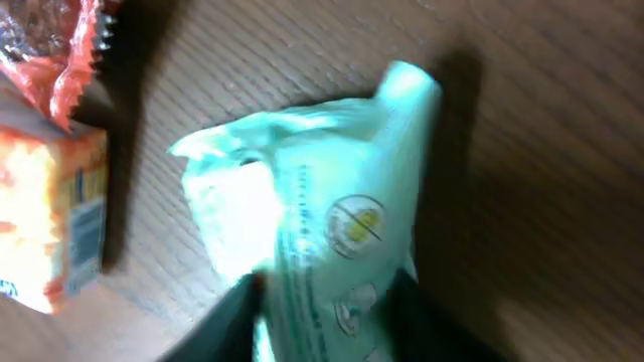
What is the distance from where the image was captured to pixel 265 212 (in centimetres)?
7.3

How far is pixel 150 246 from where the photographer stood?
0.133 meters

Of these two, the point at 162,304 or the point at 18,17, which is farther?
the point at 162,304

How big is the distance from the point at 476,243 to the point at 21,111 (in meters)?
0.154

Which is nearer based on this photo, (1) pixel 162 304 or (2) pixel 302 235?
(2) pixel 302 235

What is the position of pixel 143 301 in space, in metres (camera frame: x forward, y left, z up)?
(0.143, 0.078, -0.054)

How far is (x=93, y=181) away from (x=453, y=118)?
124mm

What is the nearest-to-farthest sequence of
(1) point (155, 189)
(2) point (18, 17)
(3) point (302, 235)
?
(3) point (302, 235), (2) point (18, 17), (1) point (155, 189)

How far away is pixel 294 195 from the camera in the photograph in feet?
0.226

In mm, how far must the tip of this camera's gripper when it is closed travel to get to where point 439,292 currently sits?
37

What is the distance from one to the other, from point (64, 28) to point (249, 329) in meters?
0.099

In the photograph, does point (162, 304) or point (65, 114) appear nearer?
point (65, 114)

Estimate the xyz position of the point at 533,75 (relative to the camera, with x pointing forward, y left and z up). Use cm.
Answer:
(7.9, -5.2, 2.5)

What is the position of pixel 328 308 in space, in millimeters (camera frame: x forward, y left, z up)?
(73, -2, -29)

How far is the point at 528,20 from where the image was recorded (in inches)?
3.00

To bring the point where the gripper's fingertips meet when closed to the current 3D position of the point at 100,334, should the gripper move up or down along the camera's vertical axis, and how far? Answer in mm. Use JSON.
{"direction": "down", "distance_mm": 41}

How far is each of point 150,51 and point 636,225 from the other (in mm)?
149

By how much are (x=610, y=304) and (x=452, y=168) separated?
0.055 metres

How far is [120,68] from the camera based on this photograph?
0.116 m

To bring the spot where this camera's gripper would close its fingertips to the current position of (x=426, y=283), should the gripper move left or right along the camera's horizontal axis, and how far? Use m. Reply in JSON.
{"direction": "right", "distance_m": 0.033}

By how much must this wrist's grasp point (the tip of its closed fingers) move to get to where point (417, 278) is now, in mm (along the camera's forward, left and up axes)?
(6, -31, 4)

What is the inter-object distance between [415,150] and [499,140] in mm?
25

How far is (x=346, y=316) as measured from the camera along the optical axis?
7.4 cm

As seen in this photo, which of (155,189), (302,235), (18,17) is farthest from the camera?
(155,189)

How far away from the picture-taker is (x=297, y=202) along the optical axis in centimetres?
6.9

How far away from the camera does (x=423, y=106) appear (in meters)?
0.082

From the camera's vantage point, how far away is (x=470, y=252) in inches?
3.70
